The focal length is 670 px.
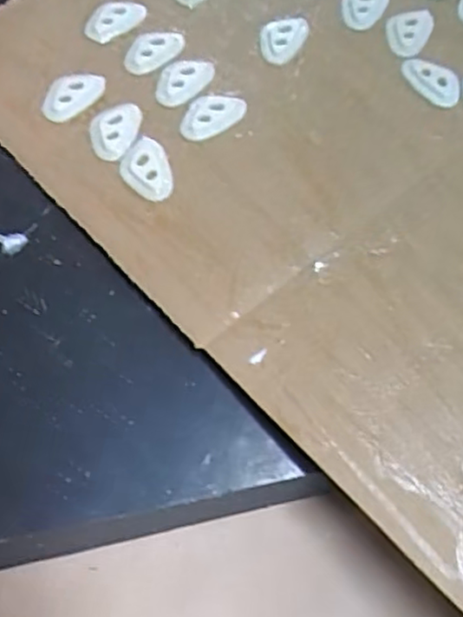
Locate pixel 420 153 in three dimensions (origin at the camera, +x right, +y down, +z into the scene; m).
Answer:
(0.066, -0.053, 0.245)

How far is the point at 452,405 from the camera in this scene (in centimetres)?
20.0

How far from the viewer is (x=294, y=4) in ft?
0.92

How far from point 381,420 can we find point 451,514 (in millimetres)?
32

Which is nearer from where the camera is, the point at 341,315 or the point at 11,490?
the point at 11,490

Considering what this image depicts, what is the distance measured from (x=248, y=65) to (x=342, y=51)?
0.04 meters

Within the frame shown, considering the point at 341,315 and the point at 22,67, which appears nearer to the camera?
the point at 341,315

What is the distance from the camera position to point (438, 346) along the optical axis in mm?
208

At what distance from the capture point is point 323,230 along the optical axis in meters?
0.23

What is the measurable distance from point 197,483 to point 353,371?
0.189 ft

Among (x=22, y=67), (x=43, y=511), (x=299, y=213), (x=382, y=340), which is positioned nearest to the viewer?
(x=43, y=511)

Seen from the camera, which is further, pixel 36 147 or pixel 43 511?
pixel 36 147

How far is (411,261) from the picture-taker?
222 mm

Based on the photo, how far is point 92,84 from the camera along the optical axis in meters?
0.25

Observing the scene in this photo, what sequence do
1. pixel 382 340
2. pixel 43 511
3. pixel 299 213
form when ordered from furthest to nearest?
pixel 299 213 > pixel 382 340 > pixel 43 511

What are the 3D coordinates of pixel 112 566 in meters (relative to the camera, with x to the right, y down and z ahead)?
(-0.037, 0.081, 0.201)

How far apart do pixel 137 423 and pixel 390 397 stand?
76 mm

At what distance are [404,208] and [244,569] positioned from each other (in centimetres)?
13.0

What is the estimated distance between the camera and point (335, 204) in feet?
0.77

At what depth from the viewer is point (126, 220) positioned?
0.742ft

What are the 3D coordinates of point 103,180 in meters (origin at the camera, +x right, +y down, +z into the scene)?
(-0.044, -0.044, 0.234)

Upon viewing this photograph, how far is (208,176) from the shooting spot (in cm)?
23.6

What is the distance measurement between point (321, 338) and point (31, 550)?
4.29 inches
